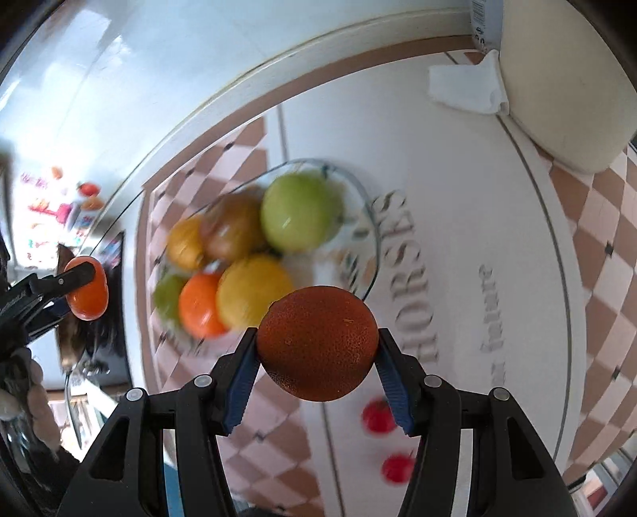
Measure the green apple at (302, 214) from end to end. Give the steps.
Actual size ≈ 5.9 cm
Endpoints: (298, 171), (307, 252)
Apparent size = √((307 - 298)² + (252 - 171)²) = 81 px
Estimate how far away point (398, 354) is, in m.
0.085
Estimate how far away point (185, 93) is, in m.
0.240
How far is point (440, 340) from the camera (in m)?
0.165
